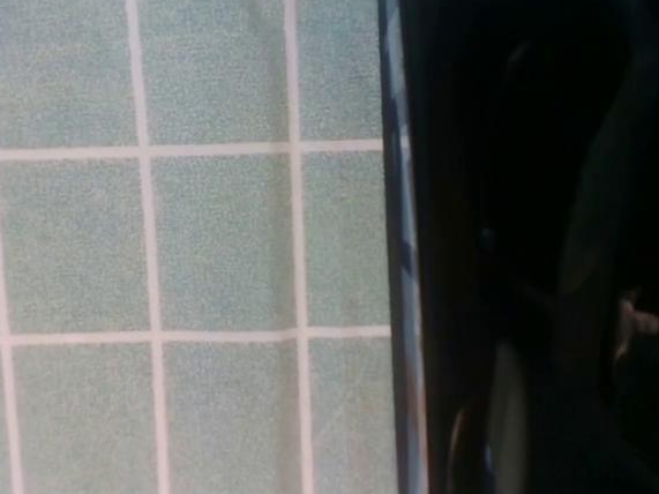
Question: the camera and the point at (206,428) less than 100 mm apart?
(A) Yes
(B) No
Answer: (B)

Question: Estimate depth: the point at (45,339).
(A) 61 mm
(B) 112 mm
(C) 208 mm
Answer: (C)

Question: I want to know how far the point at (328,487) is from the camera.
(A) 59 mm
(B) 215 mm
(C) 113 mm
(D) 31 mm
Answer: (B)

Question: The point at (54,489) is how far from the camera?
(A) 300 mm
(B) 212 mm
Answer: (B)

